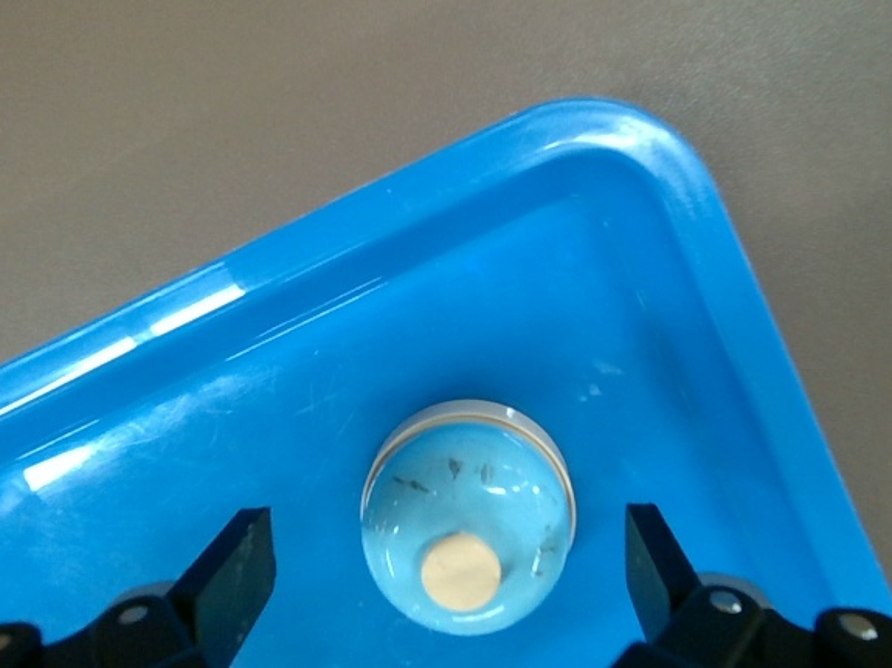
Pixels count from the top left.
what depth is the pale blue bell at -> 15.3 centimetres
Could you tell me the width of the pale blue bell? -> 6.0 centimetres
